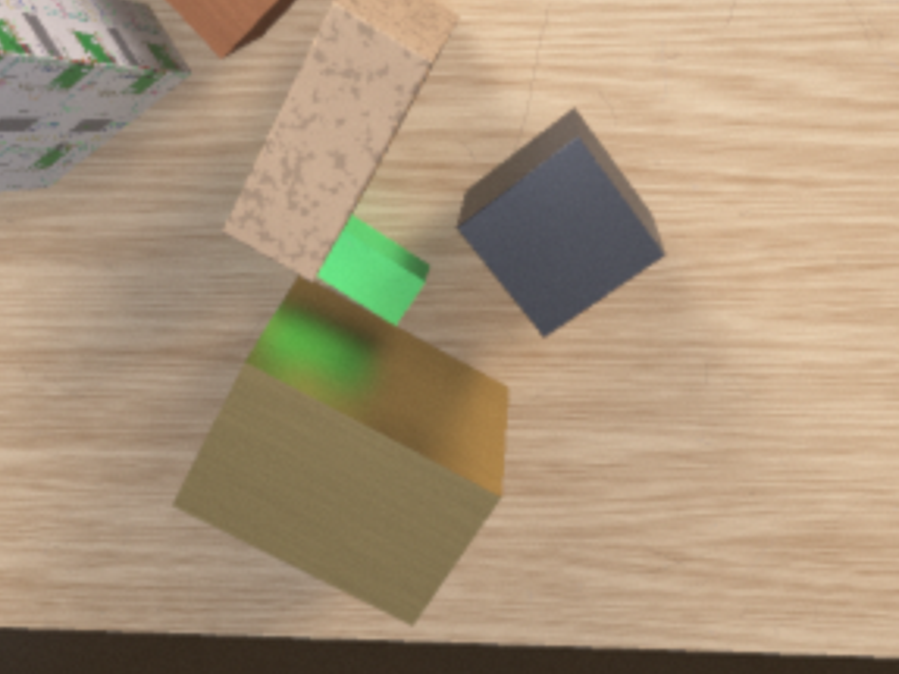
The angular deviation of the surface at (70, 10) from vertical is 0 degrees.
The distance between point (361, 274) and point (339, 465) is 0.10 m.
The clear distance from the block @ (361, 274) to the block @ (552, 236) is 0.04 m.
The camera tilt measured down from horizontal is 67 degrees.
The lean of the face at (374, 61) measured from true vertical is 90 degrees.
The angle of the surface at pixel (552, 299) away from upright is 90 degrees.
